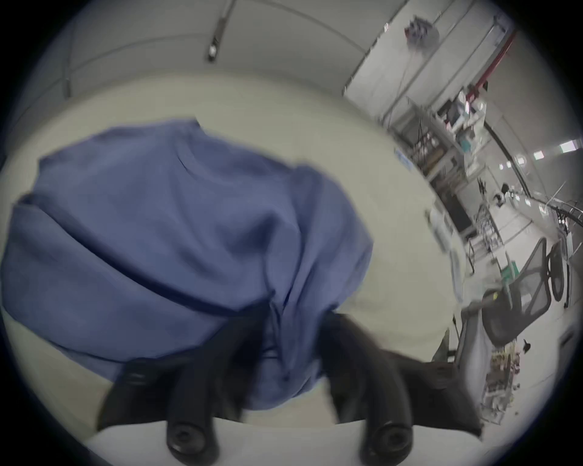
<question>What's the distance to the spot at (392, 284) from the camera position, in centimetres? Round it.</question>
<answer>22 centimetres</answer>
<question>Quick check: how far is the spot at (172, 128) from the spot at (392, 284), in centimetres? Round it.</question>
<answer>36 centimetres</answer>
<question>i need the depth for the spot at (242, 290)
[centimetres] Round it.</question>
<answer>11 centimetres</answer>
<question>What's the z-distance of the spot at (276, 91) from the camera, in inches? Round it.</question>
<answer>14 inches</answer>
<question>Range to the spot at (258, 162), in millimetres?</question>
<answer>168 millimetres</answer>
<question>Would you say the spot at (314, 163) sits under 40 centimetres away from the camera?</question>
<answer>yes</answer>
